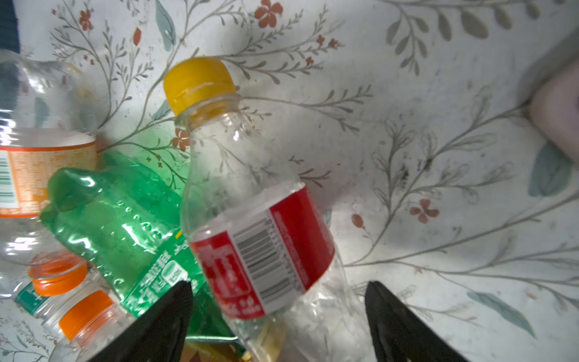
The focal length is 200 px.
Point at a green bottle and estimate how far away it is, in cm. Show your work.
Location: (111, 213)
Edges: (71, 168), (235, 339)
Size in pixels = sqrt((235 - 71)**2 + (339 - 168)**2) = 237 px
Physical size ~ 13.0 cm
Depth = focal length * physical size / size in pixels = 200 * 13.0 / 237 = 11.0 cm
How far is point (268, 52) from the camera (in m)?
0.112
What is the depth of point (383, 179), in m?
0.108
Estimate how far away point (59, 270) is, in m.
0.154
